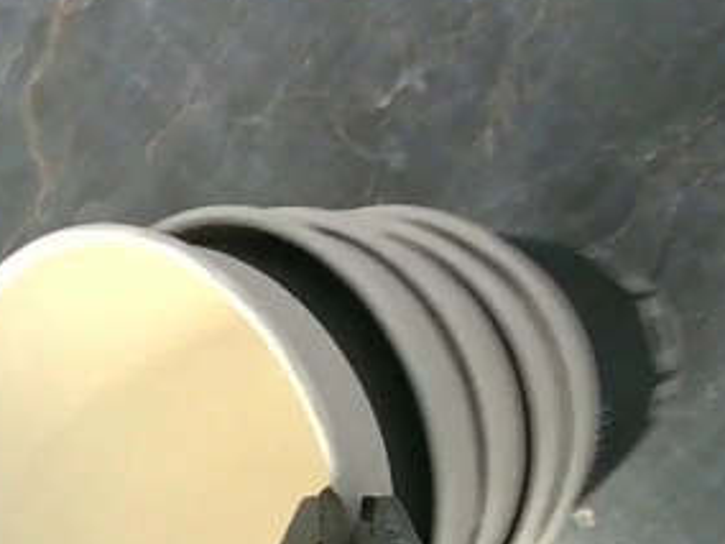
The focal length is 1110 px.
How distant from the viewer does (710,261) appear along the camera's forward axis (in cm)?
32.6

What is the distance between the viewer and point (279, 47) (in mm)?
387

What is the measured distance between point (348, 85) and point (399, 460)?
0.753ft

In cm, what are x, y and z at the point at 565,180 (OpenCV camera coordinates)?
(6.2, -2.8, 34.4)

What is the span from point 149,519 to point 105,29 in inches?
10.30

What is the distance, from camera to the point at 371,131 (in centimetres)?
37.4

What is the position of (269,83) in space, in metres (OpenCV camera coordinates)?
(-0.032, -0.064, 0.390)

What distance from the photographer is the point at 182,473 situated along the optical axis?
20.9 centimetres

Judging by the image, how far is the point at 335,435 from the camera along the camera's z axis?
0.144 meters

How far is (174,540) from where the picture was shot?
206 millimetres

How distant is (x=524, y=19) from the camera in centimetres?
34.7

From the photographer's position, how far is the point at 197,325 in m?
0.203

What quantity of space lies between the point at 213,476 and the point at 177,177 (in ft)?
0.702

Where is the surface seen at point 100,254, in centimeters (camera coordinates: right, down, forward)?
(-3.9, -0.2, 16.4)

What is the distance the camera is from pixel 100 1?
0.421 meters

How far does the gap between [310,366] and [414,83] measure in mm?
230

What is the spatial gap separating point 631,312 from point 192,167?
0.168 metres
